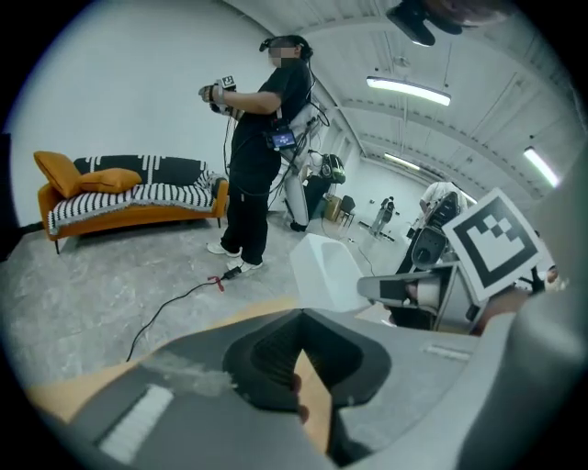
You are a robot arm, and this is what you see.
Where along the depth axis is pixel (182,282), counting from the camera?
The camera is 0.710 metres from pixel (182,282).
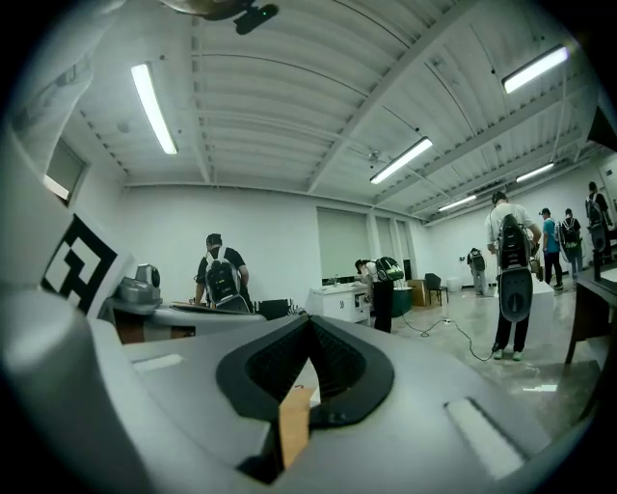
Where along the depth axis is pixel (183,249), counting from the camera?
The camera is 1.878 metres from pixel (183,249).
